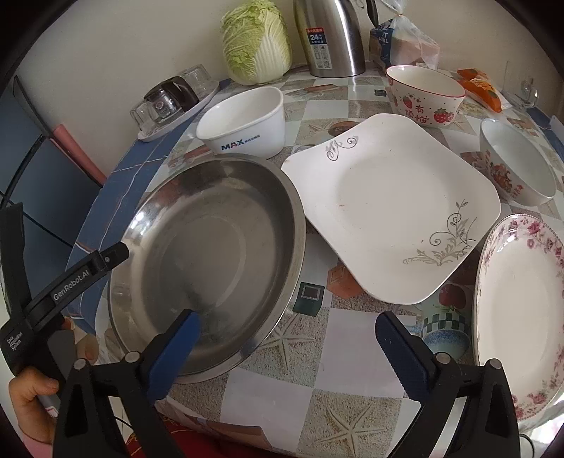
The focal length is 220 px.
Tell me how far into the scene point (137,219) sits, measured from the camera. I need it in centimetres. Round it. 23
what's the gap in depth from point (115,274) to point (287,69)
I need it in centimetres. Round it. 16
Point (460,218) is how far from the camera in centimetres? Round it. 14
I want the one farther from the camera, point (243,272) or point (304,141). point (304,141)
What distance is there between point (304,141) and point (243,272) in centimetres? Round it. 17
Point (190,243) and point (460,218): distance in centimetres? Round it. 26
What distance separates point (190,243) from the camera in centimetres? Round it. 22
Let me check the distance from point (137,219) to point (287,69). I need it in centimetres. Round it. 42
